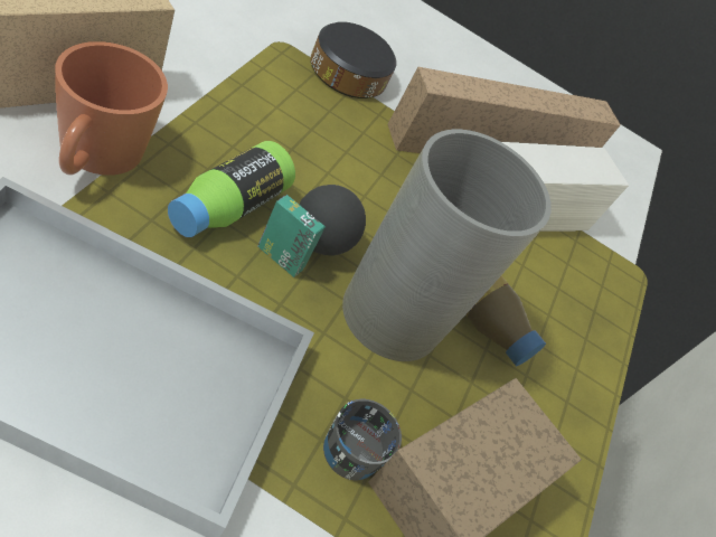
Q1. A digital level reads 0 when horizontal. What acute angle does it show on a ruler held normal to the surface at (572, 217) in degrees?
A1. roughly 0 degrees

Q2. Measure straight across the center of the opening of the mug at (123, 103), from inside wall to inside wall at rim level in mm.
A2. roughly 70 mm

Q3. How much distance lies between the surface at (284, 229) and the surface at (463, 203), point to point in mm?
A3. roughly 135 mm

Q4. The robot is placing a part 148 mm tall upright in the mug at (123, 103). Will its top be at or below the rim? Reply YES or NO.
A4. NO

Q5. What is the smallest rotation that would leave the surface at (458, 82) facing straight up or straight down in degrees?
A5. roughly 0 degrees

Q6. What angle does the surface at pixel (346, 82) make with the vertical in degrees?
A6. roughly 0 degrees

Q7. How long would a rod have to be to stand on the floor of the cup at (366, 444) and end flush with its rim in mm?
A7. roughly 25 mm

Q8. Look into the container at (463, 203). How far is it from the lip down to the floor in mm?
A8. roughly 157 mm

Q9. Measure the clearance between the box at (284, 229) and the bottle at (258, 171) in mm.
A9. roughly 20 mm

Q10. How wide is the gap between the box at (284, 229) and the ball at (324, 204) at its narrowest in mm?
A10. roughly 6 mm

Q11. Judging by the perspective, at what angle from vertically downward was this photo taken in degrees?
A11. roughly 44 degrees

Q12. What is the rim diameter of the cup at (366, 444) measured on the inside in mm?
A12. roughly 43 mm

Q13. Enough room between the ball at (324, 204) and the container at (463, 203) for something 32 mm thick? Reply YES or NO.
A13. NO

